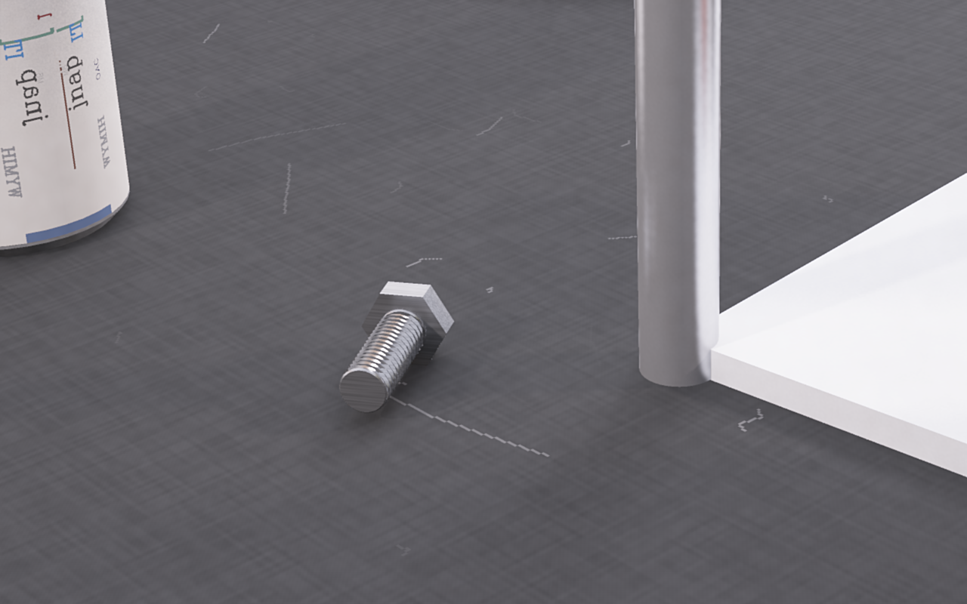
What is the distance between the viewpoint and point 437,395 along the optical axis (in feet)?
1.610

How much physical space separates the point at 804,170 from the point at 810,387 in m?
0.146

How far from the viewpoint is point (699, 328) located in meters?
0.483

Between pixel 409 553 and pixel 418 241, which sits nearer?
pixel 409 553

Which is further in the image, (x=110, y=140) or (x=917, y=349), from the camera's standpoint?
(x=110, y=140)

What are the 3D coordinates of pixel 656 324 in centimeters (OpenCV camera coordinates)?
(4.1, 0.5, 48.4)

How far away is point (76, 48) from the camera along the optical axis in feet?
1.832

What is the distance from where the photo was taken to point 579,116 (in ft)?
2.129

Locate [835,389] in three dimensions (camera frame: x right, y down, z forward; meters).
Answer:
(0.080, 0.020, 0.468)

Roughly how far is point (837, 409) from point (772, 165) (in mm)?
154

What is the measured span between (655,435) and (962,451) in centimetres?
6.8

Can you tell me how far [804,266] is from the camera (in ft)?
1.726

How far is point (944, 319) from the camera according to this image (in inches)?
19.54

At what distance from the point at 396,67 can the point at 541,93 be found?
57 millimetres

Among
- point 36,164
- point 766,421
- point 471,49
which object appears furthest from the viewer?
point 471,49

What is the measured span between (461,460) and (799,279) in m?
0.109

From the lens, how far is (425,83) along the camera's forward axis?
682mm

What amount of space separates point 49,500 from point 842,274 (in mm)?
203

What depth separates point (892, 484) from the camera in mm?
446

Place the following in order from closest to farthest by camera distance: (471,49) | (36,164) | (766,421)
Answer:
(766,421), (36,164), (471,49)

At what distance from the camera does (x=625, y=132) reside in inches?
25.01

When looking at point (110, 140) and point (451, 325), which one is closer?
point (451, 325)

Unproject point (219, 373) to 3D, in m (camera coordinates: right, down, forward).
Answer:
(-0.064, 0.017, 0.506)
